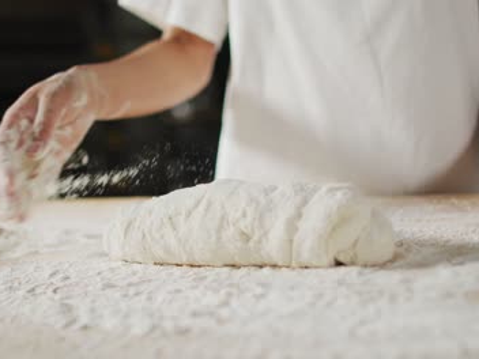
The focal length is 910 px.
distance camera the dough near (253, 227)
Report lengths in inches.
Approximately 36.7 inches.

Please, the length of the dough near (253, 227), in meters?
Looks like 0.290 meters.

